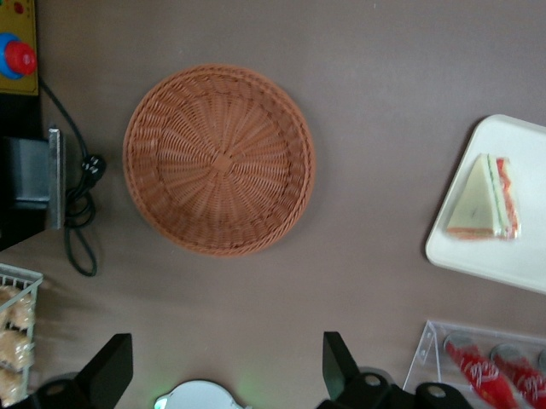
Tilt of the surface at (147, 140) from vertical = 32°
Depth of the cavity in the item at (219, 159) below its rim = 4.2 centimeters
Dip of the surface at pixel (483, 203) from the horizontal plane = 89°
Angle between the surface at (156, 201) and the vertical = 35°
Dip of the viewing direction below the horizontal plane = 75°
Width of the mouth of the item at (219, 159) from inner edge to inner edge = 27.2 centimeters
